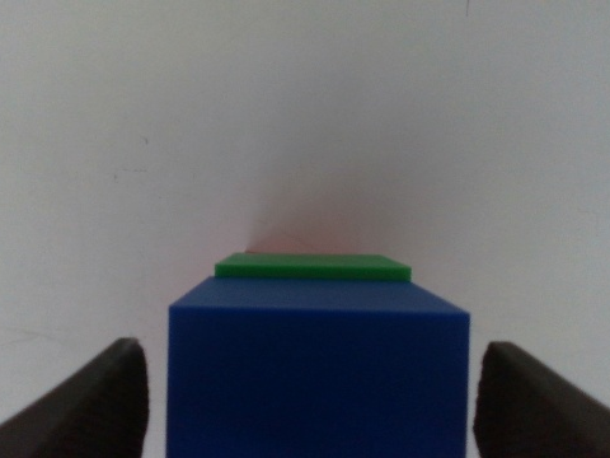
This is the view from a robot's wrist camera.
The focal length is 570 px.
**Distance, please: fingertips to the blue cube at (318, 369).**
The fingertips are 0.1 in from the blue cube at (318, 369).

